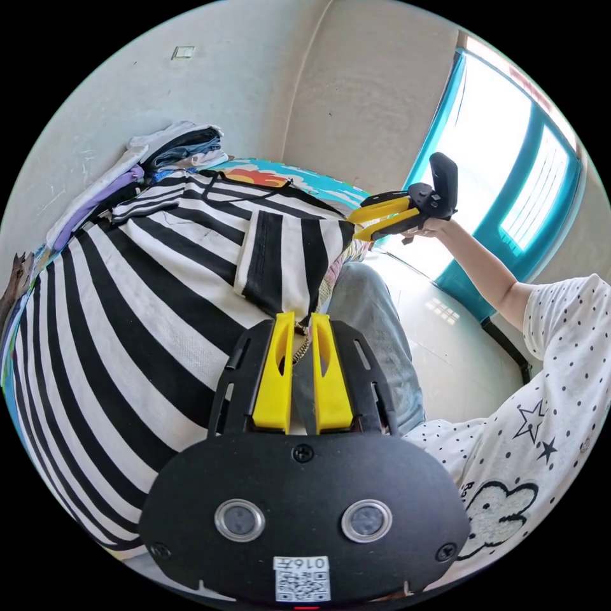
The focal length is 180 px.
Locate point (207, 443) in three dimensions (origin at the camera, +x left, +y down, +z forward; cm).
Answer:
(3.4, 4.4, 4.5)

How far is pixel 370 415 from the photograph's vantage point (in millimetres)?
61

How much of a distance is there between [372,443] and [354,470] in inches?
0.42

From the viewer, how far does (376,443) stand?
0.154ft

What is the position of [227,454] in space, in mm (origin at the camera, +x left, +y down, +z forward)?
(26, 45, 43)

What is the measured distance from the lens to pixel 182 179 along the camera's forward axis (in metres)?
0.496

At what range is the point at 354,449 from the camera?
0.151ft

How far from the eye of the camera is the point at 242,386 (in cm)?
7.2

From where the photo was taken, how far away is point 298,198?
49.7 centimetres

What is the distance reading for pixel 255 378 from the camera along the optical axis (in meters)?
0.075

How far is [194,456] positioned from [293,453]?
0.111 ft

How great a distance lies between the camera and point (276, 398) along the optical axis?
69 mm

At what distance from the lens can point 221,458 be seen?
42 millimetres

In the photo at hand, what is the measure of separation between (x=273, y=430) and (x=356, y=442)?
1.24 inches

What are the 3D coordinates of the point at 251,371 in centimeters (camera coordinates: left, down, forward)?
(2.6, 2.7, 7.9)
